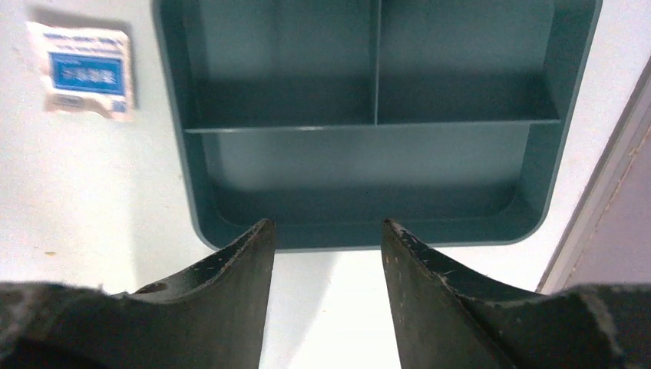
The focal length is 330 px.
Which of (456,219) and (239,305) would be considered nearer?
(239,305)

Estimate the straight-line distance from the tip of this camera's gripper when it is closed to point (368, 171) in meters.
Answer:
0.08

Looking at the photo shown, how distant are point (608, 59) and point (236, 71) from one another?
0.22m

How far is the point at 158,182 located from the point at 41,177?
0.07 m

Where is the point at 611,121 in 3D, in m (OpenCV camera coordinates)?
(0.184, -0.042, 0.212)

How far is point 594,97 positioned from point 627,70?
0.072 feet

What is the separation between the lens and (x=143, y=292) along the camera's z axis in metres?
0.07

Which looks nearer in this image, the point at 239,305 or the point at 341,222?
the point at 239,305

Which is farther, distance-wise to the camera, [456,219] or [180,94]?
[456,219]

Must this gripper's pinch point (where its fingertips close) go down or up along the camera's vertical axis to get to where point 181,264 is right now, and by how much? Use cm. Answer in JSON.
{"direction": "down", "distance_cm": 4.0}

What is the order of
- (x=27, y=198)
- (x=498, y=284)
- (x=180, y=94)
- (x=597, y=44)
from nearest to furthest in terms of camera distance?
1. (x=498, y=284)
2. (x=180, y=94)
3. (x=597, y=44)
4. (x=27, y=198)

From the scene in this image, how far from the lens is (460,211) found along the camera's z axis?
0.23 metres

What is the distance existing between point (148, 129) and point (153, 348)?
0.18 m

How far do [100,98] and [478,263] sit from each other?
27.7cm

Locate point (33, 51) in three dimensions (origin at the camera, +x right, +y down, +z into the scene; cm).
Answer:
(-16.3, -7.4, 18.1)

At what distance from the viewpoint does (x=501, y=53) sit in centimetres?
18.9

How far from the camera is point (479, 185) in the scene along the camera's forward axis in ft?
0.73

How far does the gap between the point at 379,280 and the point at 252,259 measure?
0.570ft

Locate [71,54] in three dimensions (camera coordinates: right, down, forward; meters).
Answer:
(-0.142, -0.072, 0.181)

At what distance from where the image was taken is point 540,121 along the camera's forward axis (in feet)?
0.60

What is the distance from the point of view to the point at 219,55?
18.4cm

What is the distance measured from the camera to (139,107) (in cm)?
19.4

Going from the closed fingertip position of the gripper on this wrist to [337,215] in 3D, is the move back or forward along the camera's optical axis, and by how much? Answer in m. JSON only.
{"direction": "forward", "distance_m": 0.077}

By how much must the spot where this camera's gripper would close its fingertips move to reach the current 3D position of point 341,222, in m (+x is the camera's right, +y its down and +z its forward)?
(0.009, 0.008, 0.079)

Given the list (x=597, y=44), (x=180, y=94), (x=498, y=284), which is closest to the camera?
(x=498, y=284)

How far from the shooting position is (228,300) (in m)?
0.08

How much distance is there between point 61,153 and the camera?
20.4cm
